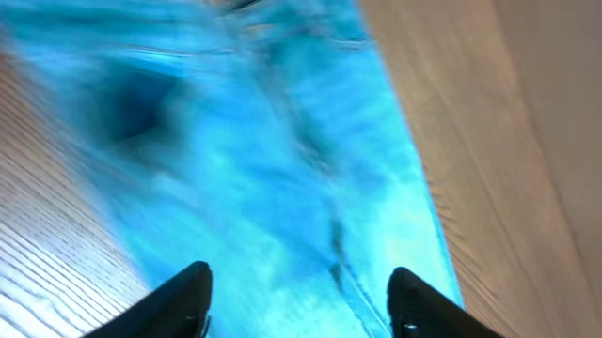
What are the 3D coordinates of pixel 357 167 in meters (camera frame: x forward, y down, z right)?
(0.424, -0.003, 0.077)

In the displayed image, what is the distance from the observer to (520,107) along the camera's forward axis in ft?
1.800

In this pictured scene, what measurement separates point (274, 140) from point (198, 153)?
0.089m

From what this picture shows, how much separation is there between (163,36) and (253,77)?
3.86 inches

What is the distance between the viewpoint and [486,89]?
19.84 inches

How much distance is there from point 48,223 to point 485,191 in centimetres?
62.9

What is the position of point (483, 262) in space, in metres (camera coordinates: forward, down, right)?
(0.579, 0.177, 0.346)

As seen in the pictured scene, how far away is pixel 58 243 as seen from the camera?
0.295 meters

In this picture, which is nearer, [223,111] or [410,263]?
[223,111]

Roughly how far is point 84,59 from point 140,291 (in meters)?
0.243

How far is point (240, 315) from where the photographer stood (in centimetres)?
38.7

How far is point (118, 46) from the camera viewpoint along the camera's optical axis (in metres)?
0.288

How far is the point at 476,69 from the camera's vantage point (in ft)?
1.599

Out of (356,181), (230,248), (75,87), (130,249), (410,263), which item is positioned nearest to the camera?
(75,87)

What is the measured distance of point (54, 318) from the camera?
11.98 inches

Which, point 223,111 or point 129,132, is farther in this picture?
point 223,111

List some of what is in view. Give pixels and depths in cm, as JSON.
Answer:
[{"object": "blurred denim", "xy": [281, 169], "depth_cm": 37.7}]

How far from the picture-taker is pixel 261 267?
388 mm
